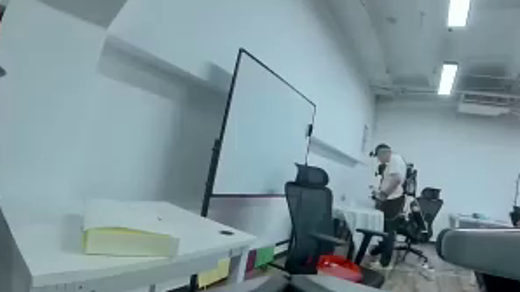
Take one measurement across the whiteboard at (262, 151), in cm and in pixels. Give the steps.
Physical span ≈ 87.2 cm
Endpoints: (254, 195), (277, 75)
Apparent span = √((277 - 254)² + (195 - 75)²) = 122 px
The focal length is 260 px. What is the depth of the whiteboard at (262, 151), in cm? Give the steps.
Distance from the camera = focal length × physical span / apparent span = 260 × 87.2 / 122 = 185.8 cm
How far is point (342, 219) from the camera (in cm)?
245.0
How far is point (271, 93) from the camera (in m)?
1.847
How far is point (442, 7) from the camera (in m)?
2.754
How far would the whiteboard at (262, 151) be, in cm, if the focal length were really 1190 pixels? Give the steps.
Distance from the camera = focal length × physical span / apparent span = 1190 × 87.2 / 122 = 850.6 cm
